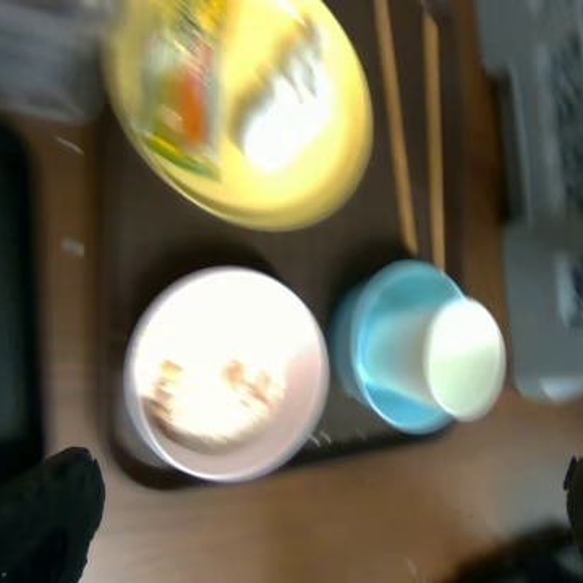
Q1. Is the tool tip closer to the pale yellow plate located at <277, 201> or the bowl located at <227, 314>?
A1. bowl

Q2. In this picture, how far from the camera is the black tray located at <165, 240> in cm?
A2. 33.0

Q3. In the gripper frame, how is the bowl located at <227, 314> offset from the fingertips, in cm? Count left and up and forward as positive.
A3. (6.7, -8.7, 22.1)

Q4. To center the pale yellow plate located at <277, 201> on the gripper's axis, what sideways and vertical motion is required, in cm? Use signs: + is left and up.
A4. (4.0, -3.4)

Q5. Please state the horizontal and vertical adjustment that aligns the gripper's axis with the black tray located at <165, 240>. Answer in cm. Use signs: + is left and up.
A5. (10.6, -4.4)

